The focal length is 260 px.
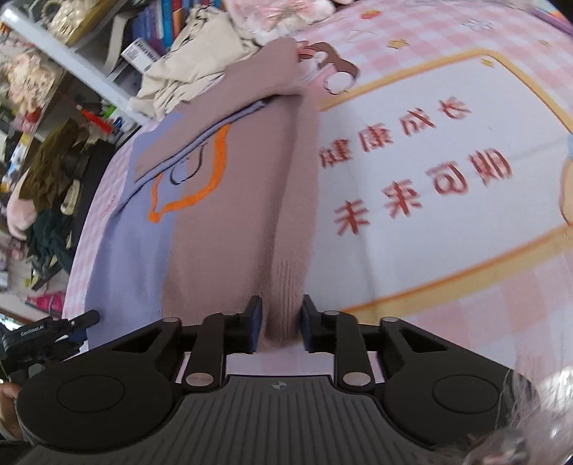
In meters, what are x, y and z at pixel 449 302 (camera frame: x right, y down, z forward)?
(0.094, 0.035, 0.121)

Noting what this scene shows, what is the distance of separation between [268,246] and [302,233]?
25 mm

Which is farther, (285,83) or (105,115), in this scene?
(105,115)

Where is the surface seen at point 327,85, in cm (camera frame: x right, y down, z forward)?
(5.5, -16.7, 25.4)

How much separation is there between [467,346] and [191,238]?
0.220m

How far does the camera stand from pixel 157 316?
20.7 centimetres

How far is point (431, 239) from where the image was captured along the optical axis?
14.0 cm

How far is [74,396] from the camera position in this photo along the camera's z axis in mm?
40

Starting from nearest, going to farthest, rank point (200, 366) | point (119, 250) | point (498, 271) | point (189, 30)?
point (200, 366)
point (498, 271)
point (119, 250)
point (189, 30)

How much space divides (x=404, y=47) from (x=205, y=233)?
0.293 m

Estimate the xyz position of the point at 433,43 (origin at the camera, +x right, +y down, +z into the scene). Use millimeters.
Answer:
(174, -217, 199)

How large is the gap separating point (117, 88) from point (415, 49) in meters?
0.636

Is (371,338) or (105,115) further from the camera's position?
(105,115)

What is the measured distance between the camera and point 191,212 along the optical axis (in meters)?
0.261

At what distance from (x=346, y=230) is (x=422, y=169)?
70 mm

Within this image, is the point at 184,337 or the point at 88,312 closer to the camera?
the point at 184,337

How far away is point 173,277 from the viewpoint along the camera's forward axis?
21.5 centimetres

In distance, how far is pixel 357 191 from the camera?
181mm

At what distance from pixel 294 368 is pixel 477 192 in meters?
0.160

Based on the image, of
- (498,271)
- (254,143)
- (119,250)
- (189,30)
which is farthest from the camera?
(189,30)

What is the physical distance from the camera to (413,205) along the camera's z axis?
154 millimetres

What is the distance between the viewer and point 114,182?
52.5 cm

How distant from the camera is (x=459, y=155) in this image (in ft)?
0.481
